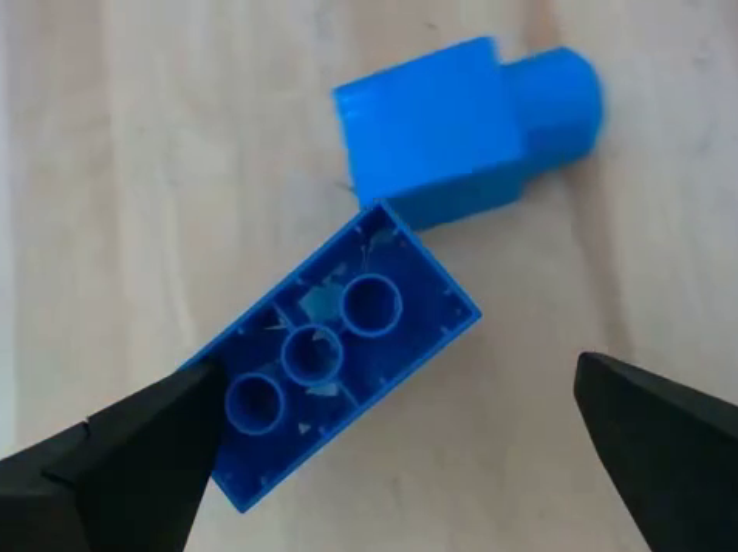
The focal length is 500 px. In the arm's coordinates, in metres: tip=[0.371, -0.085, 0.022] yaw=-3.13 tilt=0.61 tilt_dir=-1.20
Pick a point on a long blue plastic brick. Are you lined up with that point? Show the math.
Long blue plastic brick: at (334, 359)
Where the gripper would land if lowered straight down: (398, 370)
Error right in the picture ~ -0.012 m
Error up in the picture ~ 0.002 m
Picture right, in the arm's axes = (cos(yaw), sin(yaw)) = (cos(-3.13), sin(-3.13)) = (-1.000, -0.012)
Picture up, in the arm's axes = (-sin(yaw), cos(yaw)) = (0.012, -1.000)
Move = error right * picture right + error up * picture up = -0.012 * (-1.000, -0.012) + 0.002 * (0.012, -1.000) = (0.012, -0.002) m
Goal = tip + move = (0.371, -0.085) + (0.012, -0.002) = (0.383, -0.087) m
Distance to move = sqrt(0.012**2 + (-0.002)**2) = 0.012 m
Lined up (within 0.02 m)? 0.012 < 0.02, so yes
